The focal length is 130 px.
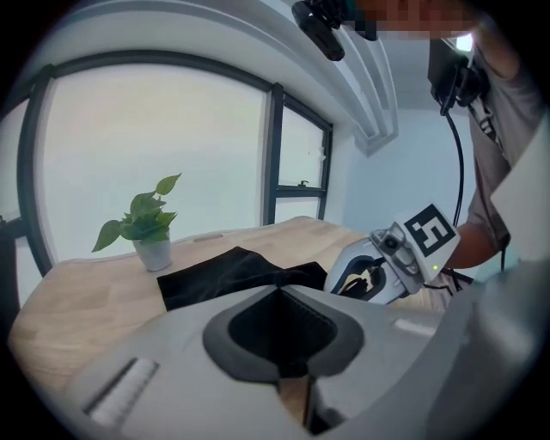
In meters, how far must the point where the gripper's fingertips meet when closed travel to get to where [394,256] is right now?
0.150

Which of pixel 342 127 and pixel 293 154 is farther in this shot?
pixel 342 127

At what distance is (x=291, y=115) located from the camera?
3.130 ft

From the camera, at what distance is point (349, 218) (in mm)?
1751

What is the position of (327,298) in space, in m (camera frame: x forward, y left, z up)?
(0.079, -0.036, -0.053)

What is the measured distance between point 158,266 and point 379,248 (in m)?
0.470

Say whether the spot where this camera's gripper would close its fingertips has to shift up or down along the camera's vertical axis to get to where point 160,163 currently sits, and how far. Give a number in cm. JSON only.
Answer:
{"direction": "up", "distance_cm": 37.7}

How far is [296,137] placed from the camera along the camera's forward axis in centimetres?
106.3

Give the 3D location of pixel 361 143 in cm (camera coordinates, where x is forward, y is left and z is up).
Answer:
(151.2, -123.3, 114.7)

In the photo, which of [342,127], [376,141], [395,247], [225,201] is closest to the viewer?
[395,247]

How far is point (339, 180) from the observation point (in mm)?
1413

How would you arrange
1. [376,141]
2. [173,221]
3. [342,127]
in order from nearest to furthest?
[173,221], [342,127], [376,141]

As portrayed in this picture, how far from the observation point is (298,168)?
47.11 inches

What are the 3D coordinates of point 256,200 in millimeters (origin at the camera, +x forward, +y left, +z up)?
(1032, 159, 173)

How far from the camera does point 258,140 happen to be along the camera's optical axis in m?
0.887

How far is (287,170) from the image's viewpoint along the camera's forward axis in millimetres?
1114

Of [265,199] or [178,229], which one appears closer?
[178,229]

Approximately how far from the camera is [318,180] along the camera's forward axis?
1476mm

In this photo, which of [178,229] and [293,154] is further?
[293,154]

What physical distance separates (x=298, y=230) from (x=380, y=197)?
1.864 metres

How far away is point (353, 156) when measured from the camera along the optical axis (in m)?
1.278

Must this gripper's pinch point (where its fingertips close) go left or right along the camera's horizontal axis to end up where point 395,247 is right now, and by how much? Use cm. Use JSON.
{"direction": "right", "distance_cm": 14.9}

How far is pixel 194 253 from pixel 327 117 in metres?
1.698

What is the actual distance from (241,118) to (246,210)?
0.682 m

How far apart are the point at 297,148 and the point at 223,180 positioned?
0.762m

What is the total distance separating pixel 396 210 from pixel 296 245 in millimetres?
2027

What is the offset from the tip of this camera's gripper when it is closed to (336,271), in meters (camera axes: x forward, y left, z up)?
(0.052, -0.074, -0.015)
